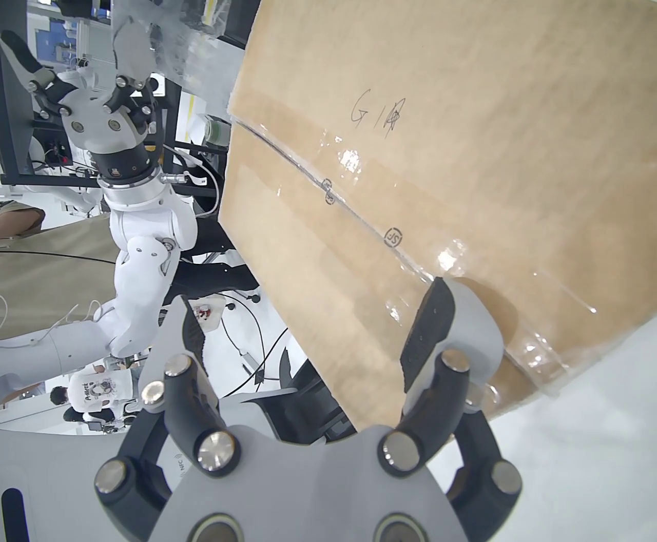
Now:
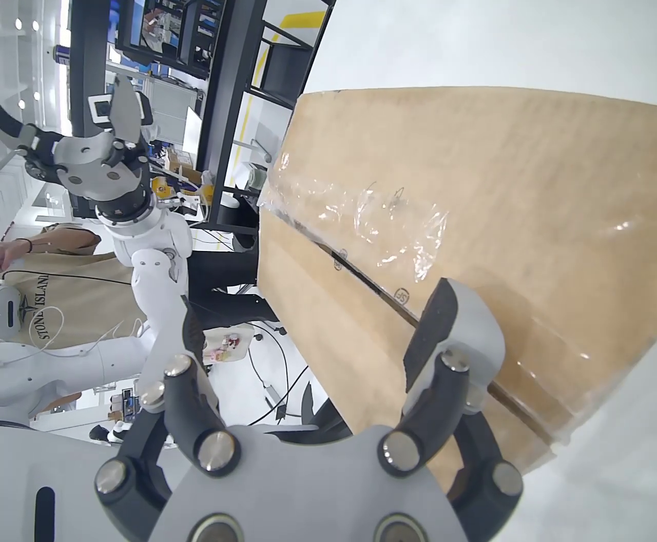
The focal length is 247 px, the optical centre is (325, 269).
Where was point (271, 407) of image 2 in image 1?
[249, 374]
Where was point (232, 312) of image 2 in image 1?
[200, 283]
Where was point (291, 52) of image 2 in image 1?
out of view
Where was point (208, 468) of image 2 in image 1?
on the gripper
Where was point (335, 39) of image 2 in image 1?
out of view
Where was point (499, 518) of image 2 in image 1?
on the gripper
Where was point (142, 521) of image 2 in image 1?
on the gripper
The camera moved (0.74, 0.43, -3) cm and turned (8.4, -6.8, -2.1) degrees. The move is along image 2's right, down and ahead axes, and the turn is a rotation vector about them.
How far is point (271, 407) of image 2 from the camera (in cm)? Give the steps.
Match in image 1: (249, 374)
Lens distortion: small
With the camera's turn undone = (249, 374) rotated by (-8.4, 6.8, 2.1) degrees = (271, 413)
Shift in y = 413 - 407 = 6 px, too small to triangulate
Estimated depth ≈ 155.7 cm
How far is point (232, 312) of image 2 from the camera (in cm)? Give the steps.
Match in image 1: (200, 283)
Lens distortion: small
With the camera's turn undone = (200, 283) rotated by (-8.4, 6.8, 2.1) degrees = (232, 314)
Shift in y = 314 - 312 = 2 px, too small to triangulate
Estimated depth ≈ 95.5 cm
